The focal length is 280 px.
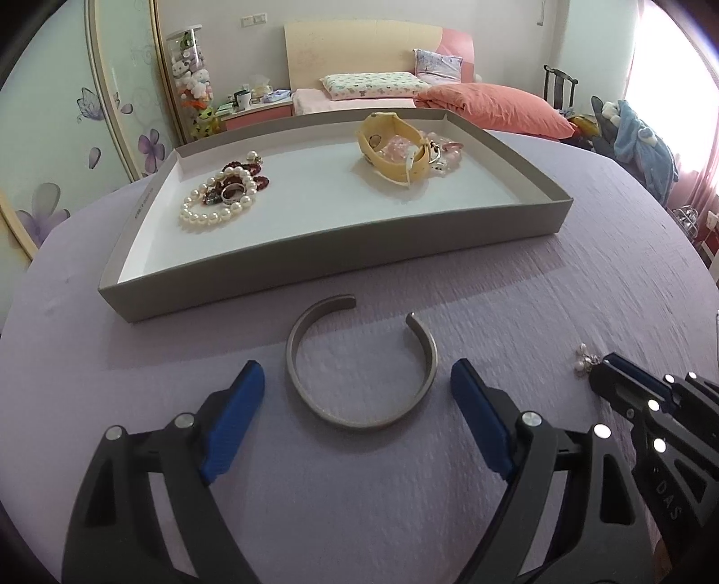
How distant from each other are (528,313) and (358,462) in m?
0.120

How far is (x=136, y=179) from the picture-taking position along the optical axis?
3.209ft

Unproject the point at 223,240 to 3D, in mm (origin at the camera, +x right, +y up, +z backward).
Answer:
(-94, 37, -174)

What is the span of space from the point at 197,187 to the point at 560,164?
454 mm

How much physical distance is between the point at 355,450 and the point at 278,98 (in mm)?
1936

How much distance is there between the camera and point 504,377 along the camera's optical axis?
11.6 cm

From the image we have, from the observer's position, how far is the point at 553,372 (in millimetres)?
115

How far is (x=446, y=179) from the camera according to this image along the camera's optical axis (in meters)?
0.219

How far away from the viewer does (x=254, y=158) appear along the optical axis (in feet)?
0.779

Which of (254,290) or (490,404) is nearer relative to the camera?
(490,404)

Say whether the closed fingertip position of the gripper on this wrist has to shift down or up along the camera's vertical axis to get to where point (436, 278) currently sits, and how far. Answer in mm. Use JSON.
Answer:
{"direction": "up", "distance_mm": 43}

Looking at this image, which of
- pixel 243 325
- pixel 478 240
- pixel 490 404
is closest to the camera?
pixel 490 404

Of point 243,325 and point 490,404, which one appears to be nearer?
point 490,404

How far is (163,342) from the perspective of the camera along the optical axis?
0.414 feet

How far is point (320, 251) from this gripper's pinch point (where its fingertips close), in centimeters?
5.8

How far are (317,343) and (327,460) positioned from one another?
5.4 cm

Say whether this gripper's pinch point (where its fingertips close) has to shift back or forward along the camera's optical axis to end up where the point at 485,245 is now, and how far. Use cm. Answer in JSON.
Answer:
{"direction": "forward", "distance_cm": 3.8}

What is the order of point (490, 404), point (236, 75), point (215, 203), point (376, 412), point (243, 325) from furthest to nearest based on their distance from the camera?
point (236, 75), point (215, 203), point (243, 325), point (376, 412), point (490, 404)

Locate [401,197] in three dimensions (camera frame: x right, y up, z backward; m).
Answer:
(0.033, 0.072, -0.199)

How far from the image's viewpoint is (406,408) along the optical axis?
0.337 ft

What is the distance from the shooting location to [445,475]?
3.57 inches

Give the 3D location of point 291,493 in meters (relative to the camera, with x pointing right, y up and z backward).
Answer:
(-0.027, -0.080, -0.087)

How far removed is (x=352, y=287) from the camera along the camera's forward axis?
14.9 centimetres

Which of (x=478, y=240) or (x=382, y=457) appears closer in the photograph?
(x=382, y=457)

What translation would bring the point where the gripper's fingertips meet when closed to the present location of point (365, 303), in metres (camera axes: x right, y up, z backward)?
(0.004, 0.029, -0.012)

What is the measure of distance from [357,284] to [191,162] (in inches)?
9.69

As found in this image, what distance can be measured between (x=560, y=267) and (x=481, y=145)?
0.160m
